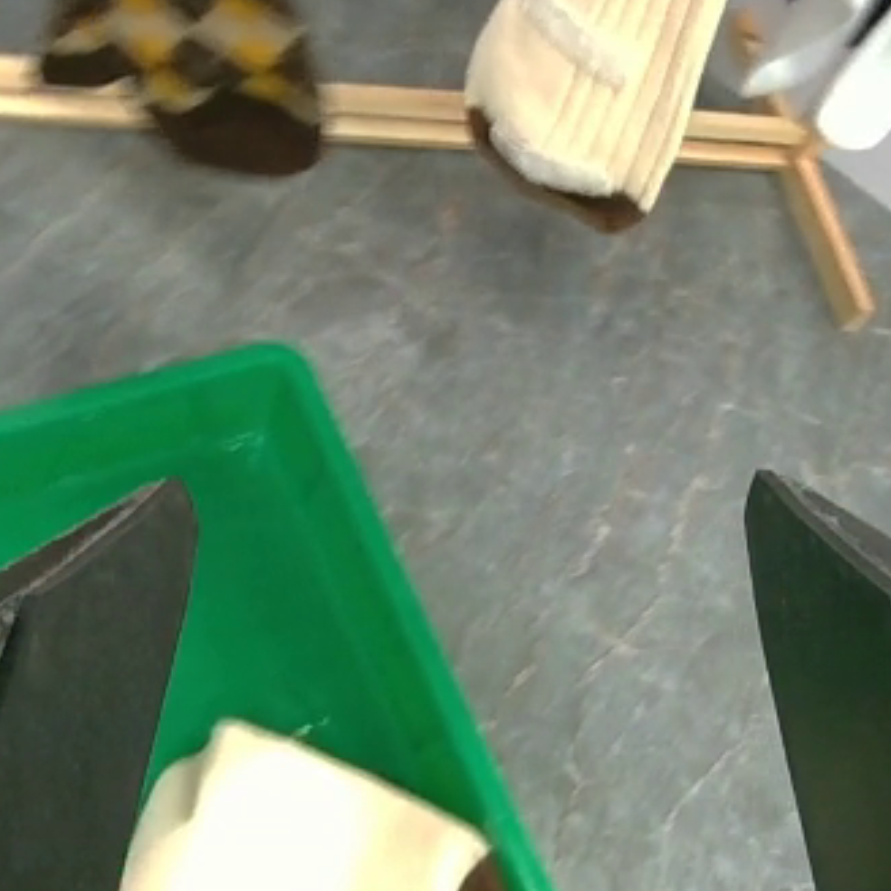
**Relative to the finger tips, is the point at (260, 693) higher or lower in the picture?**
In the picture, the point at (260, 693) appears lower than the finger tips.

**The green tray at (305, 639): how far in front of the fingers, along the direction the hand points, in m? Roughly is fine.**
0.13 meters from the fingertips.

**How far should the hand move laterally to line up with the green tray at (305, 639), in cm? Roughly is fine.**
Probably 8 centimeters left.

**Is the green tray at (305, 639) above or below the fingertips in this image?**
The green tray at (305, 639) appears below the fingertips in the image.

